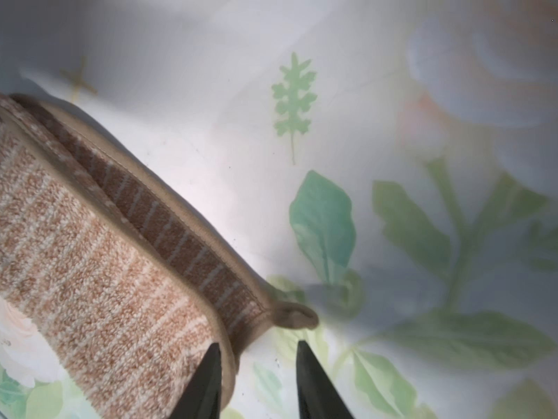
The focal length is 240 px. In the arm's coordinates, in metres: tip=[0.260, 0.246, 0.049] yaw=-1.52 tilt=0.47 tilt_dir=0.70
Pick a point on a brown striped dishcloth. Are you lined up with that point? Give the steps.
Brown striped dishcloth: pixel (45, 211)
Going straight down, the gripper lands at: (272, 308)
Error right in the picture: about -0.146 m
Error up in the picture: about 0.047 m
Picture right, in the arm's axes = (cos(yaw), sin(yaw)) = (cos(-1.52), sin(-1.52)) = (0.051, -0.999)
Picture up, in the arm's axes = (-sin(yaw), cos(yaw)) = (0.999, 0.051)
Move = error right * picture right + error up * picture up = -0.146 * (0.051, -0.999) + 0.047 * (0.999, 0.051) = (0.040, 0.148) m
Target = tip + move = (0.260, 0.246) + (0.040, 0.148) = (0.300, 0.394) m
Length of the move = sqrt(0.040^2 + 0.148^2) = 0.153 m
Lined up (within 0.02 m)? 0.153 >= 0.02, so no
